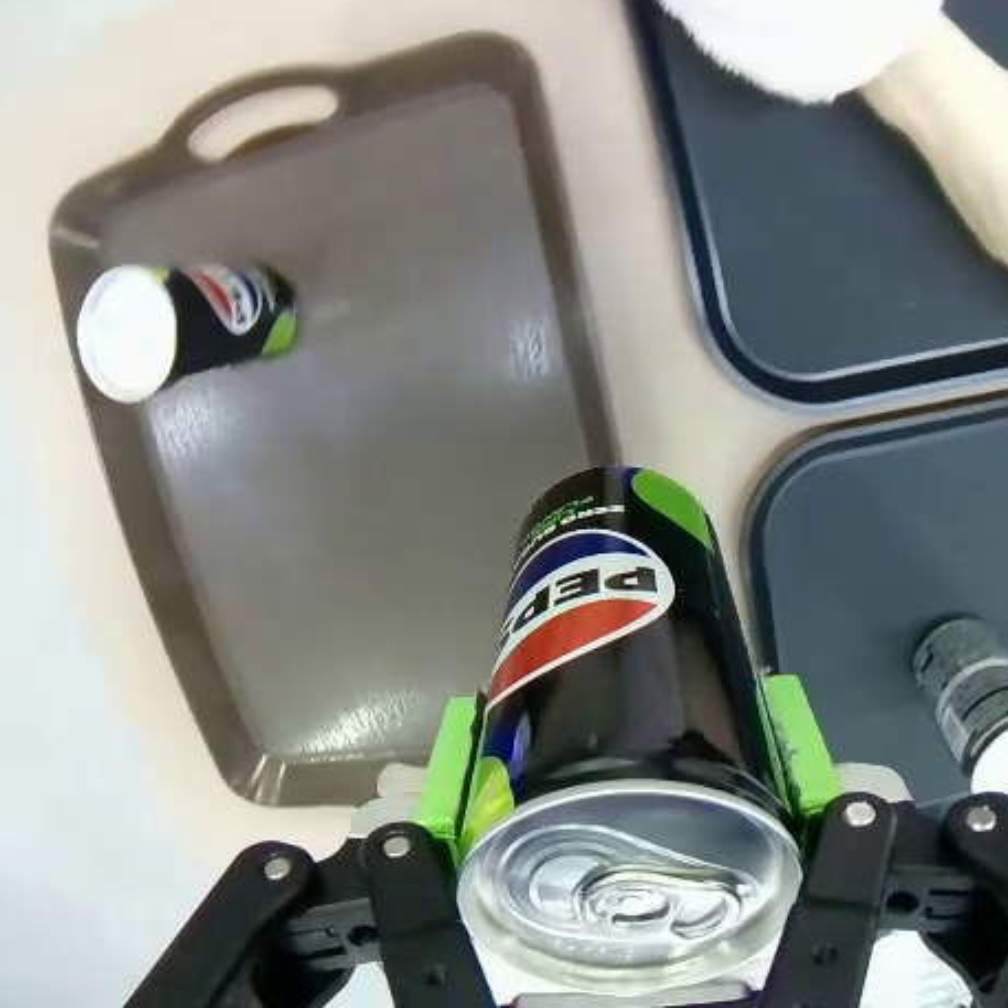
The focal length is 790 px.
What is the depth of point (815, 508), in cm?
39.9
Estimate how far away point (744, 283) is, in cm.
36.6
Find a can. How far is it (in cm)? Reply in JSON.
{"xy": [629, 848], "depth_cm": 9.7}
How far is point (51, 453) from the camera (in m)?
0.422
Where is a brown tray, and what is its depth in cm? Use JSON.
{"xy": [325, 499], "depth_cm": 41.6}
